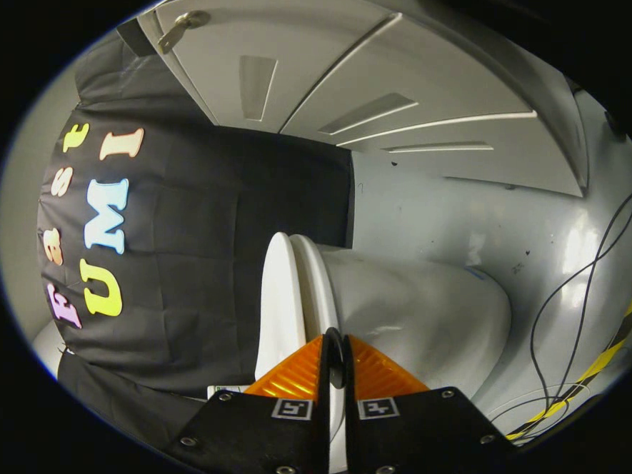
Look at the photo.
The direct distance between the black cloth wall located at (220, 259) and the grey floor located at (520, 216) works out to 1.037 m.
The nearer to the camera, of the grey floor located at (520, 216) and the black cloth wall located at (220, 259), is the grey floor.
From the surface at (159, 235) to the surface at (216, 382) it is 0.841 m.
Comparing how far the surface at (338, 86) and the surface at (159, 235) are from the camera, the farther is the surface at (159, 235).
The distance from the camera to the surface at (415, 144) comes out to 0.305 m.
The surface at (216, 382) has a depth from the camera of 0.871 m.
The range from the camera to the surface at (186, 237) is 0.903 m.
